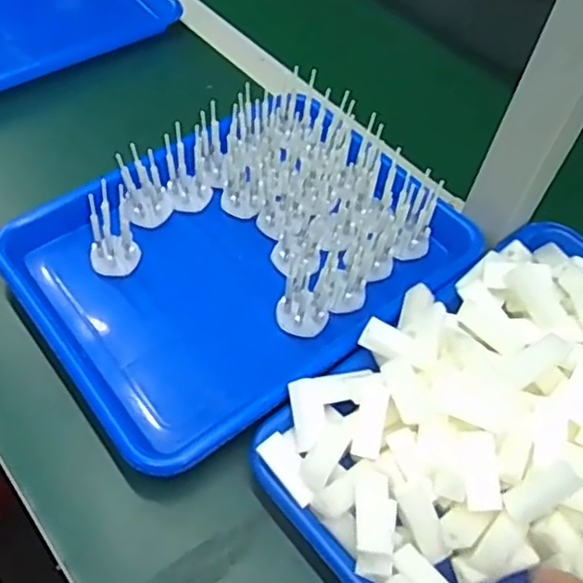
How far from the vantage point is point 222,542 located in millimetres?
421

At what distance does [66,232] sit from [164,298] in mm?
100

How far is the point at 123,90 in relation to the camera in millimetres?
679

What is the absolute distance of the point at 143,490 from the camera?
0.44m

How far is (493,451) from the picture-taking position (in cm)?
41.7

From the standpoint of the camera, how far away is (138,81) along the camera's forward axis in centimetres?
68.3

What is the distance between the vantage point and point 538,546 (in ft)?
1.34

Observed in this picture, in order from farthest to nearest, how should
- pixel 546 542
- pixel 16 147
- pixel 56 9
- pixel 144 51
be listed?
pixel 56 9, pixel 144 51, pixel 16 147, pixel 546 542

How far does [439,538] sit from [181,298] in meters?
0.26

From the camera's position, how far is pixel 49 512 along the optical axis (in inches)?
16.68

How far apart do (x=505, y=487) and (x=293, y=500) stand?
0.13 meters

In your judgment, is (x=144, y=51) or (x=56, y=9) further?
(x=56, y=9)

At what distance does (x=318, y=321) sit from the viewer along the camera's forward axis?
49.9cm

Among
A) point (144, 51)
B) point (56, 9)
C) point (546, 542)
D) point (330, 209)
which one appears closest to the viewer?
point (546, 542)

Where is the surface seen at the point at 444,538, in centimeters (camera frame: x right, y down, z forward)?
(8.7, 14.2, 39.6)

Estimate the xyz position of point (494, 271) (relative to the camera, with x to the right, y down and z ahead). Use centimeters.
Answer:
(14.5, -1.5, 49.0)

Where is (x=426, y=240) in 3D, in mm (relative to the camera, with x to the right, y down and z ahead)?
(110, -42, 551)

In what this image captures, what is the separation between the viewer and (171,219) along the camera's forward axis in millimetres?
558

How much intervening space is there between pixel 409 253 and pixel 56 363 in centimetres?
29.3

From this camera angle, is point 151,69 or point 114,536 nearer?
point 114,536

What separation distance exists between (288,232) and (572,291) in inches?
8.44

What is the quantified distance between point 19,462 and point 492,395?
0.32 meters
